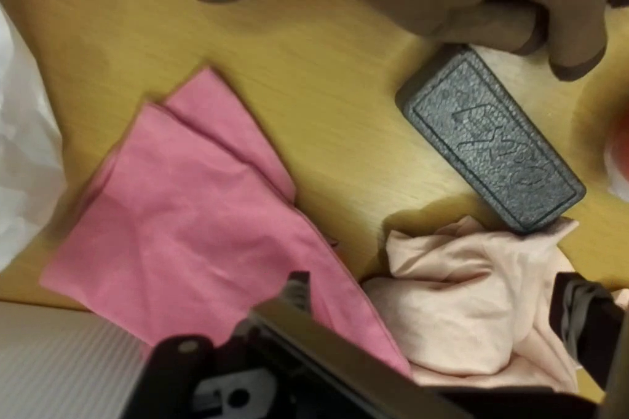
Q: Any idea how wide the dark grey rectangular block is?
A: Approximately 4.8 cm.
Q: Depth reading at the dark grey rectangular block?
A: Approximately 25.3 cm.
Q: Need depth of the pink cloth near (182, 249) from the camera.
A: Approximately 29.7 cm.
